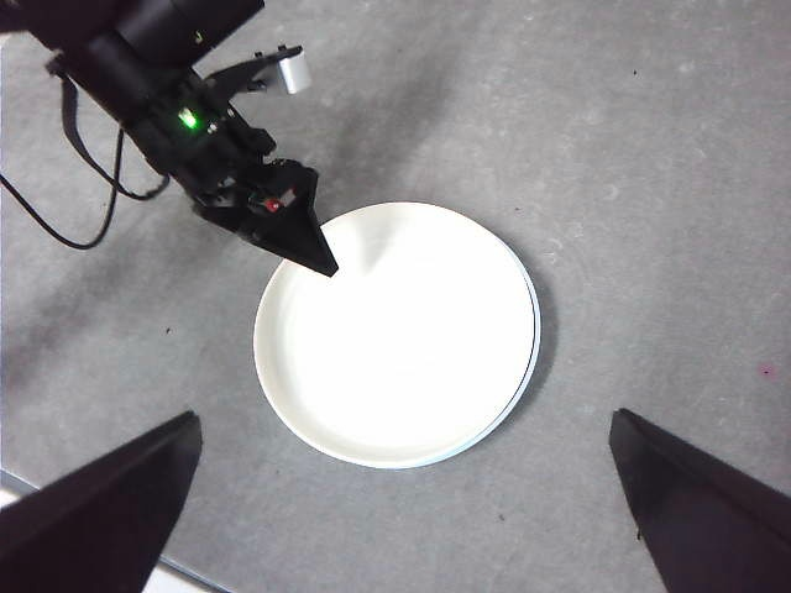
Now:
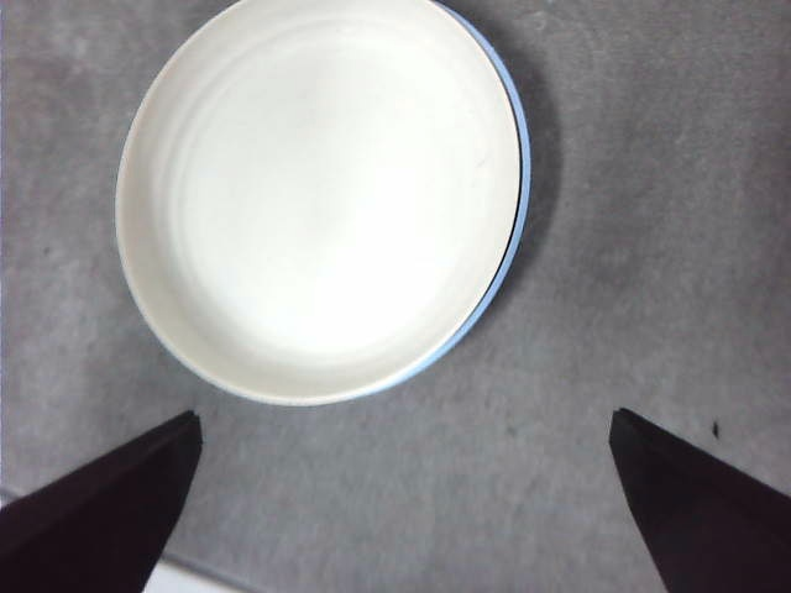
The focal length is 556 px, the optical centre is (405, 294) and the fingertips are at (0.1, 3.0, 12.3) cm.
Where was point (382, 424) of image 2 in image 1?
[407, 499]
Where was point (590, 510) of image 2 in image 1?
[549, 582]
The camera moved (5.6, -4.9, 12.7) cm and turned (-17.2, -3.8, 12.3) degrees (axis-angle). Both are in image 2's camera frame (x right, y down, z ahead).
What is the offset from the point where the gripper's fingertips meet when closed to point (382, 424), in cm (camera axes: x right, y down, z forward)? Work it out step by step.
In image 1: (407, 499)
Lens distortion: small
Without the rotation = (407, 499) rotated by (17.2, 3.8, -12.3) degrees = (467, 317)
Parallax in y = 317 - 424 = -107 px
Pixels from centre = 317 - 294 = 23 px
Depth = (focal length · move down - pixels from centre · move ahead) / parallax = (556 · (-4.9) - 23 · 12.7) / (-107) = (-2724.4 - 292.1) / (-107) = -3016.5 / (-107) = 28.2 cm
Right of the camera = (x - centre x) · depth / focal length = (382 - 405) · 28.2 / 556 = -1.2 cm
Down from the camera = (y - centre y) · depth / focal length = (424 - 294) · 28.2 / 556 = 6.6 cm
From the fingertips = (right, down, depth) - fingertips = (-1.2, 6.6, 28.2) - (0.1, 3.0, 12.3) = (-1.3, 3.6, 15.9) cm
Between the fingers? no
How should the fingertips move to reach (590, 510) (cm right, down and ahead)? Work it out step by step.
In image 1: (549, 582)
Lens distortion: small
Without the rotation = (549, 582) rotated by (17.2, 3.8, -12.3) degrees = (611, 362)
Parallax in y = 362 - 510 = -148 px
Pixels from centre = 362 - 294 = 68 px
Depth = (focal length · move down - pixels from centre · move ahead) / parallax = (556 · (-4.9) - 68 · 12.7) / (-148) = (-2724.4 - 863.6) / (-148) = -3588 / (-148) = 24.2 cm
Right of the camera = (x - centre x) · depth / focal length = (590 - 405) · 24.2 / 556 = 8.1 cm
Down from the camera = (y - centre y) · depth / focal length = (510 - 294) · 24.2 / 556 = 9.4 cm
From the fingertips = (right, down, depth) - fingertips = (8.1, 9.4, 24.2) - (0.1, 3.0, 12.3) = (8.0, 6.4, 11.9) cm
Between the fingers? no
